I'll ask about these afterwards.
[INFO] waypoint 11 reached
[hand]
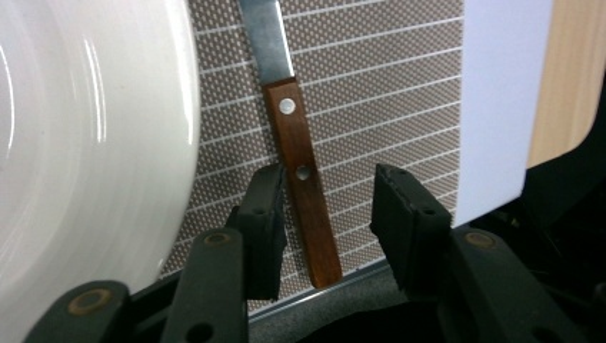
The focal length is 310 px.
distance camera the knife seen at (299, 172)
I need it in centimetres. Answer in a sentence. The distance between the lens and the knife seen at (299, 172) is 12.6 cm.
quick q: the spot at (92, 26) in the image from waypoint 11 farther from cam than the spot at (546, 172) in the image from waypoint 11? no
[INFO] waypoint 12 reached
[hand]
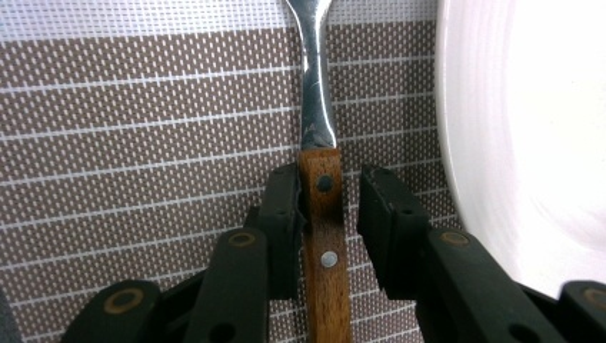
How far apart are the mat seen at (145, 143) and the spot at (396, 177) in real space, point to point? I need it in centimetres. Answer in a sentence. From the mat seen at (145, 143) to the spot at (396, 177) it is 7.5 cm.
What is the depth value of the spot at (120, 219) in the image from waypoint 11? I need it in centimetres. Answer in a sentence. The depth of the spot at (120, 219) in the image from waypoint 11 is 8.8 cm.
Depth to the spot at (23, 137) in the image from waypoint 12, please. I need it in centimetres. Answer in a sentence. Looking through the camera, the spot at (23, 137) in the image from waypoint 12 is about 8.7 cm away.
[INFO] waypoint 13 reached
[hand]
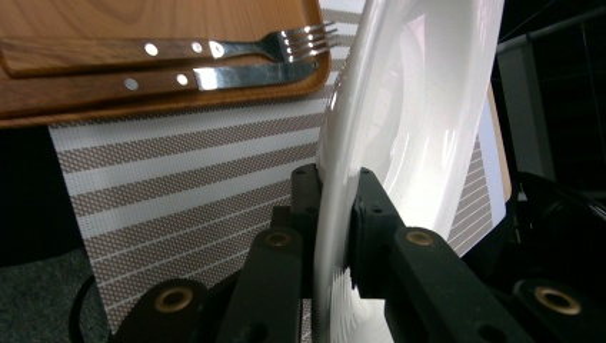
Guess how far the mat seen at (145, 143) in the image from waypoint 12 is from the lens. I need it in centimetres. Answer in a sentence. The camera is separated from the mat seen at (145, 143) in the image from waypoint 12 by 9.4 cm.
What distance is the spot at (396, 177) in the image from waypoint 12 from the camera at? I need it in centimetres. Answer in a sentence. In camera coordinates, the spot at (396, 177) in the image from waypoint 12 has a depth of 8.6 cm.
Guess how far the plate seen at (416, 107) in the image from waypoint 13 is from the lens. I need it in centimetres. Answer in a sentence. Along the camera's viewing axis, the plate seen at (416, 107) in the image from waypoint 13 is 17.3 cm out.
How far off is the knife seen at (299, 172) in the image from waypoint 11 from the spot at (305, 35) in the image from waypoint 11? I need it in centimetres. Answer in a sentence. The distance of the spot at (305, 35) in the image from waypoint 11 from the knife seen at (299, 172) in the image from waypoint 11 is about 5.3 cm.
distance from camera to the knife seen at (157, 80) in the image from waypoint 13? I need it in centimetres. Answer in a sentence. The scene depth at the knife seen at (157, 80) in the image from waypoint 13 is 17.1 cm.
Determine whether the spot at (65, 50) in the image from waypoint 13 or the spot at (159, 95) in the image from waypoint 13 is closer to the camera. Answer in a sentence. From the camera's viewpoint, the closer of the spot at (65, 50) in the image from waypoint 13 and the spot at (159, 95) in the image from waypoint 13 is the spot at (65, 50) in the image from waypoint 13.
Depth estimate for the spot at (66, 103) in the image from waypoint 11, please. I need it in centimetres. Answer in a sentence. Looking through the camera, the spot at (66, 103) in the image from waypoint 11 is about 8.1 cm away.
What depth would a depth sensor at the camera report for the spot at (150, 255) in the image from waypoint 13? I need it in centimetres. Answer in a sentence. The spot at (150, 255) in the image from waypoint 13 is at a depth of 17.1 cm.
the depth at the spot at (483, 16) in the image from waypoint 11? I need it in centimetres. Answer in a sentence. The camera sees the spot at (483, 16) in the image from waypoint 11 at a depth of 14.3 cm.
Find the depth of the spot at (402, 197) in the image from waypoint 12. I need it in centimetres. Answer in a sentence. The scene depth at the spot at (402, 197) in the image from waypoint 12 is 7.7 cm.
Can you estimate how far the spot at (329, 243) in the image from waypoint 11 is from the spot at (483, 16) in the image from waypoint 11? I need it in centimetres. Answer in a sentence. Taking depth into account, the spot at (483, 16) in the image from waypoint 11 and the spot at (329, 243) in the image from waypoint 11 are 12.7 cm apart.
